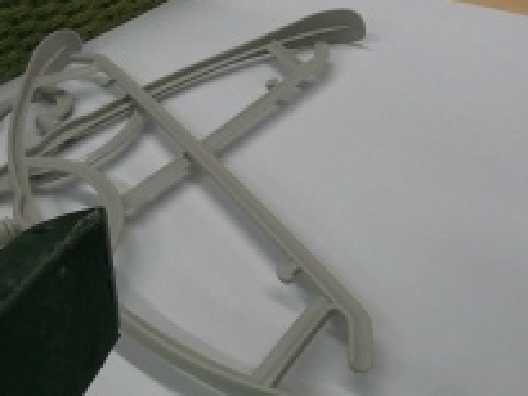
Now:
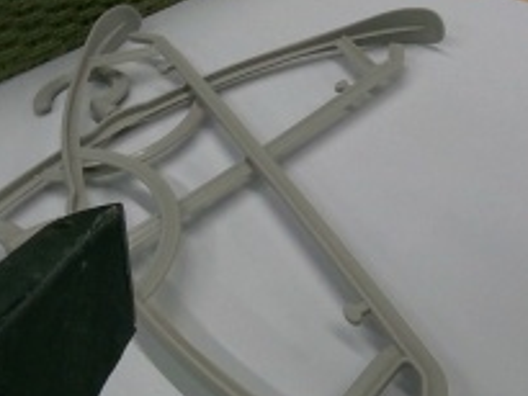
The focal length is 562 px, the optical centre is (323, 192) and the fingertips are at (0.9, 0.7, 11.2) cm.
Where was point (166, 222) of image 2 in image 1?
[110, 217]
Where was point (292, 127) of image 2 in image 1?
[226, 123]
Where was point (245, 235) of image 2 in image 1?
[187, 221]
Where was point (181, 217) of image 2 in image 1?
[124, 211]
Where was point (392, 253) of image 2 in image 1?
[322, 221]
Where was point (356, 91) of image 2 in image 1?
[285, 86]
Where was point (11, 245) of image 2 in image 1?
out of view
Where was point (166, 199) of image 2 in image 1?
[110, 196]
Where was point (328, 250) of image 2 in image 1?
[262, 224]
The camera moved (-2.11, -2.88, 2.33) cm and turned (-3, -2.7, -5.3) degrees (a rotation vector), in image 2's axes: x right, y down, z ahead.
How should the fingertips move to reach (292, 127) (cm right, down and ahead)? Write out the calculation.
Same point in image 1: (226, 123)
Lens distortion: small
Without the rotation = (226, 123) rotated by (3, 2.7, 5.3) degrees = (260, 86)
Shift in y = 86 − 127 = -41 px
Pixels from centre = 86 − 192 = -106 px
Depth = (focal length × move down − pixels from centre × move ahead) / shift = (562 × (-2.88) − (-106) × 2.33) / (-41) = (-1618.56 − (-246.98)) / (-41) = -1371.58 / (-41) = 33.5 cm
Right of the camera = (x − centre x) × depth / focal length = (292 − 323) × 33.5 / 562 = -1.8 cm
Down from the camera = (y − centre y) × depth / focal length = (127 − 192) × 33.5 / 562 = -3.9 cm
Offset = (right, down, depth) − fingertips = (-1.8, -3.9, 33.5) − (0.9, 0.7, 11.2) = (-2.7, -4.6, 22.3) cm
Would the fingertips close on that exact spot? no
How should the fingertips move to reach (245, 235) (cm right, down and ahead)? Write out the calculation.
Same point in image 1: (187, 221)
Lens distortion: small
Without the rotation = (187, 221) rotated by (3, 2.7, 5.3) degrees = (214, 180)
Shift in y = 180 − 235 = -55 px
Pixels from centre = 180 − 192 = -12 px
Depth = (focal length × move down − pixels from centre × move ahead) / shift = (562 × (-2.88) − (-12) × 2.33) / (-55) = (-1618.56 − (-27.96)) / (-55) = -1590.6 / (-55) = 28.9 cm
Right of the camera = (x − centre x) × depth / focal length = (245 − 323) × 28.9 / 562 = -4.0 cm
Down from the camera = (y − centre y) × depth / focal length = (235 − 192) × 28.9 / 562 = 2.2 cm
Offset = (right, down, depth) − fingertips = (-4.0, 2.2, 28.9) − (0.9, 0.7, 11.2) = (-4.9, 1.5, 17.7) cm
Would the fingertips close on that exact spot? no
